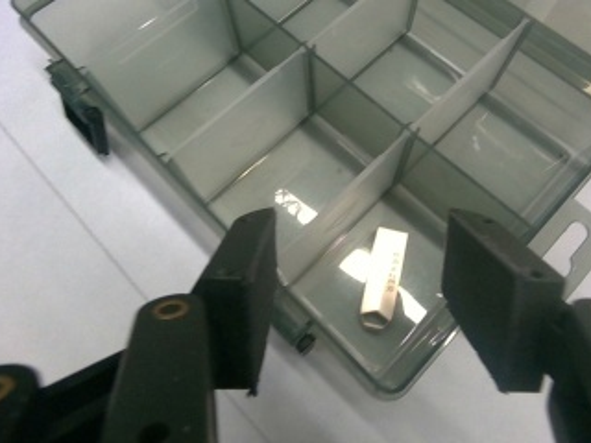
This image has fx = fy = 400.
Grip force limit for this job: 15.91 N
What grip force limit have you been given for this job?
15.91 N
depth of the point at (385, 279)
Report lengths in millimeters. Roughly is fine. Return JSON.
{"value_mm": 145}
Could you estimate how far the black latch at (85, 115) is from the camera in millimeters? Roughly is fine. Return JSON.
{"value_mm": 157}
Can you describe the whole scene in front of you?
A clear, grey-tinted plastic box split into compartments by dividers sits on a white surface. One of the near compartments holds a small whitish bar with lettering on it, and the others in view look empty. My dark gripper fingers reach in from the lower part of the view.
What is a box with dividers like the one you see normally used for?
Sorting and storing small items.
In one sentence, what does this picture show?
It shows my black gripper over a see-through divided organizer box with a small pale bar in one compartment.
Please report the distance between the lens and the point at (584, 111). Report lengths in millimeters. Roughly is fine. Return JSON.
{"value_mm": 165}
